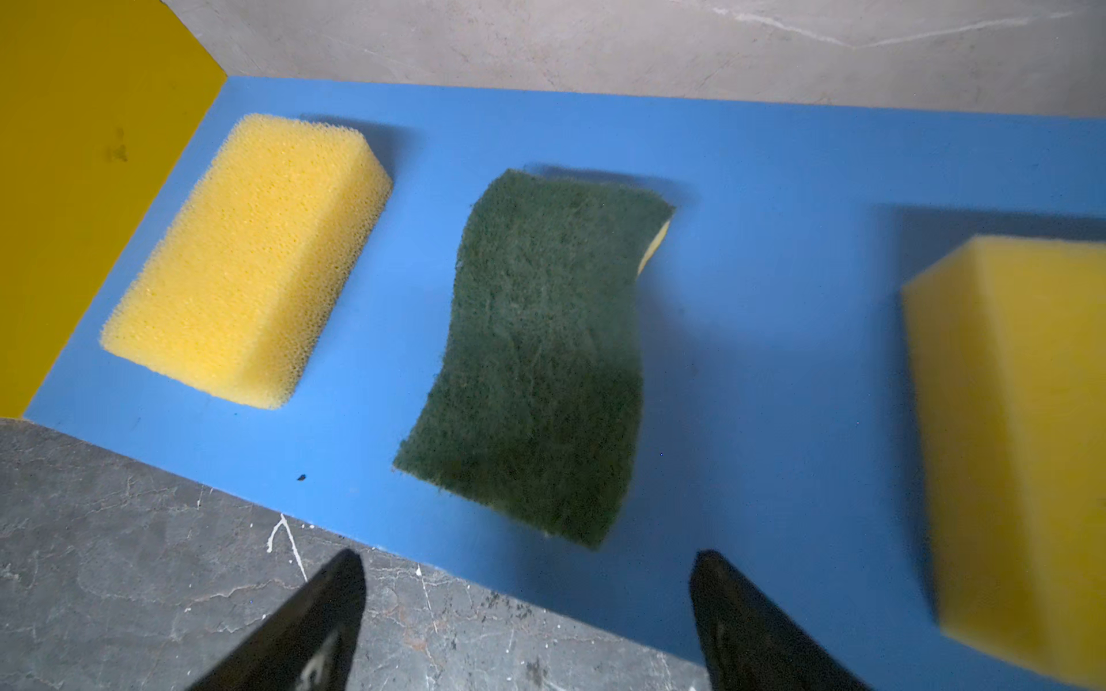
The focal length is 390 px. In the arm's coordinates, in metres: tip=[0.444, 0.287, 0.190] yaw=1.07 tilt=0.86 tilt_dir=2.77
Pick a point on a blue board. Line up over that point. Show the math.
Blue board: pixel (824, 200)
Spot straight below the gripper: (540, 553)
Gap right in the image ≈ 0.113 m
Gap up in the image ≈ 0.114 m
Image right, in the arm's axes = (cos(yaw), sin(yaw)) = (cos(1.07), sin(1.07)) = (0.480, 0.877)
Image up, in the arm's axes = (-sin(yaw), cos(yaw)) = (-0.877, 0.480)
Move = gap right · image right + gap up · image up = 0.113 · (0.480, 0.877) + 0.114 · (-0.877, 0.480) = (-0.046, 0.154) m
New position = tip + move = (0.444, 0.287) + (-0.046, 0.154) = (0.398, 0.441) m
Distance to move = √((-0.046)² + 0.154²) = 0.161 m
Lined up before the move (within 0.02 m)? 0.161 ≥ 0.02, so no
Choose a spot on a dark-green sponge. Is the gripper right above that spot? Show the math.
Dark-green sponge: pixel (524, 435)
Spot straight below the gripper: (540, 553)
Gap right in the image ≈ -0.001 m
Gap up in the image ≈ 0.031 m
Image right, in the arm's axes = (cos(yaw), sin(yaw)) = (cos(1.07), sin(1.07)) = (0.480, 0.877)
Image up, in the arm's axes = (-sin(yaw), cos(yaw)) = (-0.877, 0.480)
Move = gap right · image right + gap up · image up = -0.001 · (0.480, 0.877) + 0.031 · (-0.877, 0.480) = (-0.028, 0.014) m
New position = tip + move = (0.444, 0.287) + (-0.028, 0.014) = (0.416, 0.301) m
Distance to move = √((-0.028)² + 0.014²) = 0.031 m
Lined up (within 0.02 m)? 0.031 ≥ 0.02, so no
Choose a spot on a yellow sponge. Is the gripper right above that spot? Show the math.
Yellow sponge: pixel (220, 315)
Spot straight below the gripper: (540, 553)
Gap right in the image ≈ -0.115 m
Gap up in the image ≈ 0.076 m
Image right, in the arm's axes = (cos(yaw), sin(yaw)) = (cos(1.07), sin(1.07)) = (0.480, 0.877)
Image up, in the arm's axes = (-sin(yaw), cos(yaw)) = (-0.877, 0.480)
Move = gap right · image right + gap up · image up = -0.115 · (0.480, 0.877) + 0.076 · (-0.877, 0.480) = (-0.122, -0.064) m
New position = tip + move = (0.444, 0.287) + (-0.122, -0.064) = (0.322, 0.223) m
Distance to move = √((-0.122)² + (-0.064)²) = 0.138 m
Lined up (within 0.02 m)? 0.138 ≥ 0.02, so no
